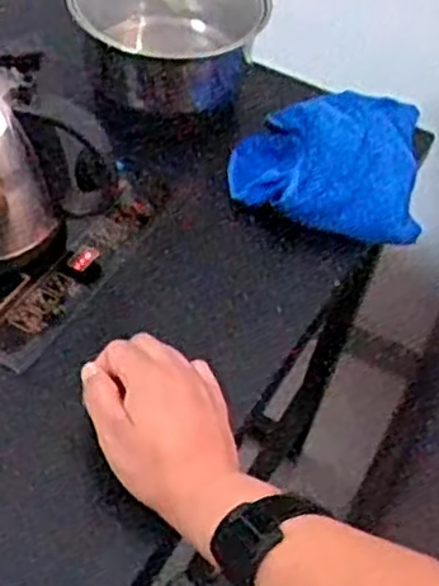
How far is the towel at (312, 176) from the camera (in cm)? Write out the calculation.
Opposite edges: (227, 167), (418, 167)
True size ≈ 16.0 cm
Apparent size = 418 - 227 = 191 px
Focal length ≈ 820 px
Distance = focal length * true size / apparent size = 820 * 16.0 / 191 = 68.7 cm
